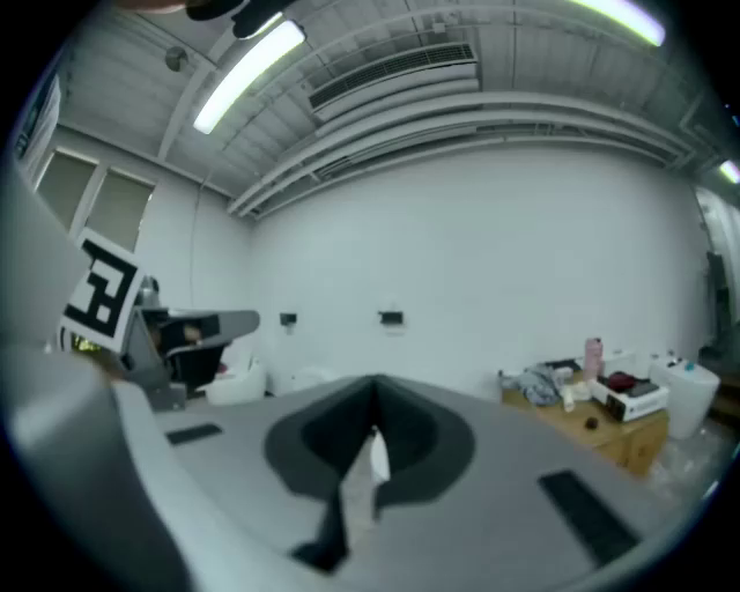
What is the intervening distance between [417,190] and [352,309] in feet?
3.996

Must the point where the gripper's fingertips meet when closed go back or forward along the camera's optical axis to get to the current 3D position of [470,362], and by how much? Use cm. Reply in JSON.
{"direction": "forward", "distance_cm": 96.9}

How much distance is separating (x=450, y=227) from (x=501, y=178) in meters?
0.663

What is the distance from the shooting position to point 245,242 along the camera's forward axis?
237.6 centimetres

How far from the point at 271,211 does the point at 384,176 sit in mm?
1713

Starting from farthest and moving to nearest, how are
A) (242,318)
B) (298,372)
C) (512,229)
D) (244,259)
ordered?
(244,259)
(298,372)
(512,229)
(242,318)

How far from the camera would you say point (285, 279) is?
6.374ft

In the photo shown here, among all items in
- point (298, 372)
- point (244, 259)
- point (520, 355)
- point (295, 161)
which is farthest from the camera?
point (244, 259)

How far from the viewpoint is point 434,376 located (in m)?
1.160

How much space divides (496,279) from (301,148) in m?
2.278

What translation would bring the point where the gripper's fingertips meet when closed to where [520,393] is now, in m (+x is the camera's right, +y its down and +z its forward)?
(0.752, 0.472, 0.541)

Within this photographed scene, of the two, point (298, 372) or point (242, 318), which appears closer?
point (242, 318)

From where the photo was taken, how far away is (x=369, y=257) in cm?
150.8

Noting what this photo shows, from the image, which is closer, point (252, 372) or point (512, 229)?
point (512, 229)

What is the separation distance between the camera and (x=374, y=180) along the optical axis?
5.294 ft

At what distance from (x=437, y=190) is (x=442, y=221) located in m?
0.318

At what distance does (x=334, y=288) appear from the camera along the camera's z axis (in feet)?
5.292

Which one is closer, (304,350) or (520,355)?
(520,355)

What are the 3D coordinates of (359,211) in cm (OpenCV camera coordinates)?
(-14.8, -78.7, 163.0)

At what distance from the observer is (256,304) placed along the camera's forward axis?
215.3cm

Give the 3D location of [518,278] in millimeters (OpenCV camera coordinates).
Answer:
(1011, -86, 1011)

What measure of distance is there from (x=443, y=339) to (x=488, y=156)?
1.662 m

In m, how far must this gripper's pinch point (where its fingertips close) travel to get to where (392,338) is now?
1.273

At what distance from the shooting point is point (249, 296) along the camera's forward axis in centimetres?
226.1

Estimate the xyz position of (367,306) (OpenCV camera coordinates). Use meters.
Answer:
(-0.058, 0.140, 1.453)

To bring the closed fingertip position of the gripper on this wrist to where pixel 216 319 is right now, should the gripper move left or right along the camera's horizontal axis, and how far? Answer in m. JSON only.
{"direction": "left", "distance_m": 0.116}

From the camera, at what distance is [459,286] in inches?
46.32
